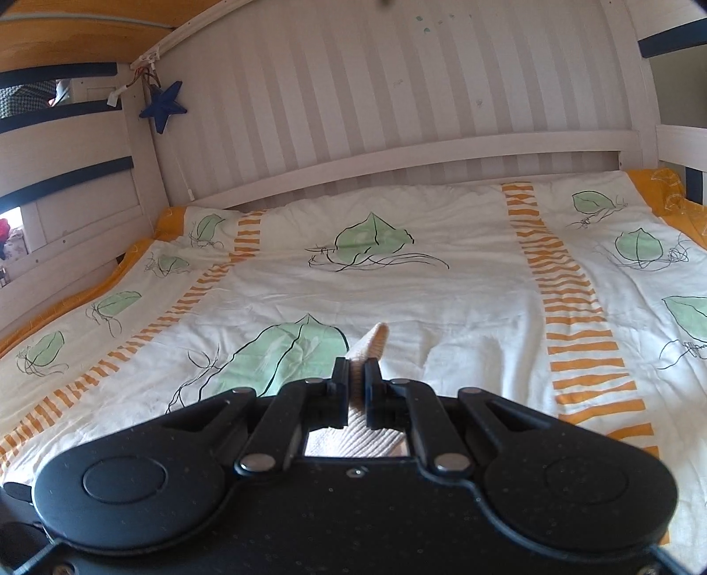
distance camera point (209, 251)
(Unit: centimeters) 101.5
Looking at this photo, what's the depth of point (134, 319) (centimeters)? 72.1
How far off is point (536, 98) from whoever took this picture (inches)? 31.5
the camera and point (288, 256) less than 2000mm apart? yes
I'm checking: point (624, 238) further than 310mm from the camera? yes
